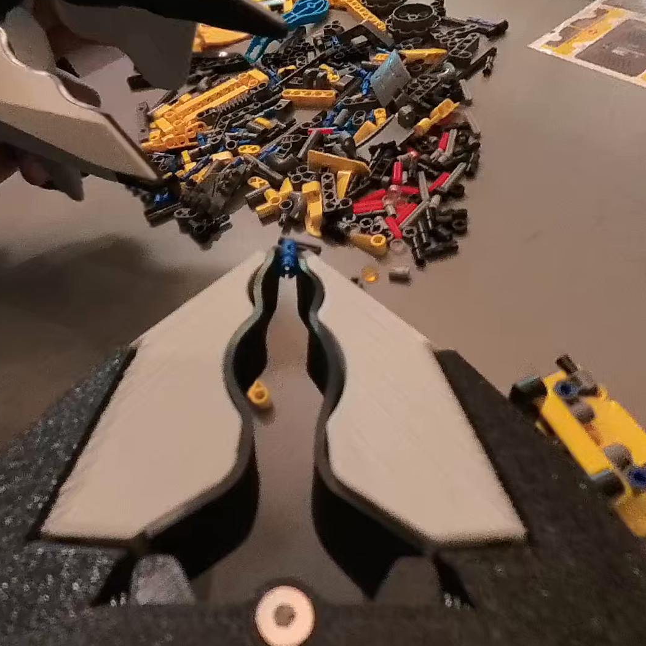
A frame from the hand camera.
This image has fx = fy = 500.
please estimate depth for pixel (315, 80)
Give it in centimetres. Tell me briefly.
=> Pixel (315, 80) sits 34.5 centimetres from the camera.
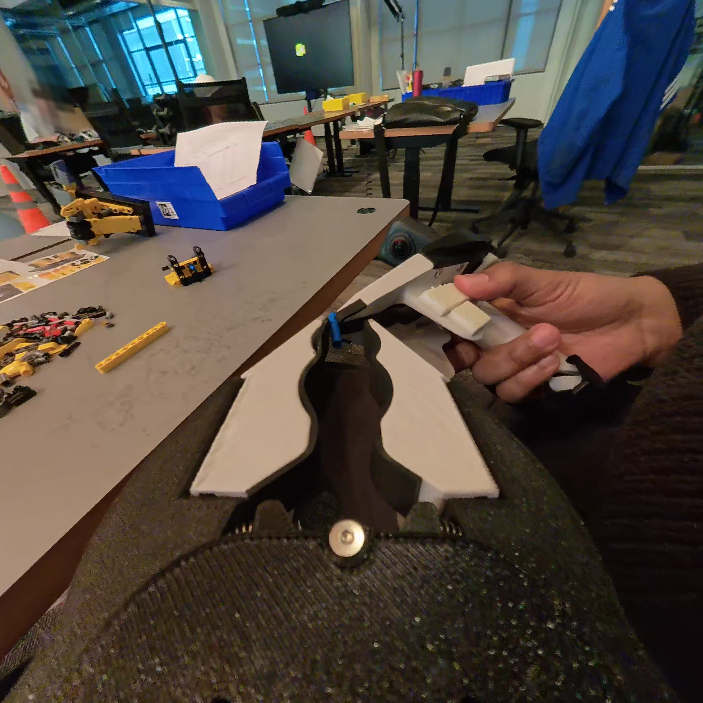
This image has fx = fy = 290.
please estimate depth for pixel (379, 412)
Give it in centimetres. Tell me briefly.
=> Pixel (379, 412) sits 23.1 centimetres from the camera.
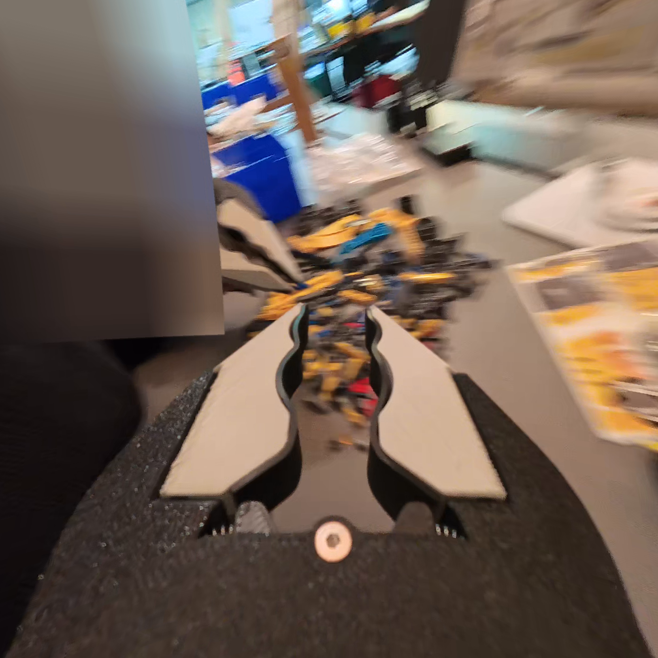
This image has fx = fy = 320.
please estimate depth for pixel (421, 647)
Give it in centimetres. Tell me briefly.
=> Pixel (421, 647) sits 3.9 centimetres from the camera.
